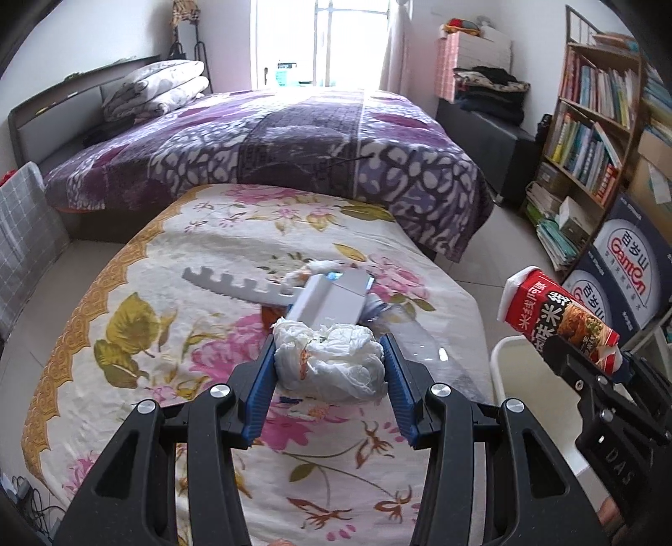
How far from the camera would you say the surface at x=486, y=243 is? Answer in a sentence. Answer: Along the camera's viewing axis, the surface at x=486, y=243 is 857 mm out.
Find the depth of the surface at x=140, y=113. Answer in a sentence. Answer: The z-distance from the camera to the surface at x=140, y=113 is 1007 mm.
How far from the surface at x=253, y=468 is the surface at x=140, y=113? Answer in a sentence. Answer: The real-world distance between the surface at x=140, y=113 and the surface at x=253, y=468 is approximately 1815 mm.
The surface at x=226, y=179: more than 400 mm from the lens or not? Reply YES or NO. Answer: YES
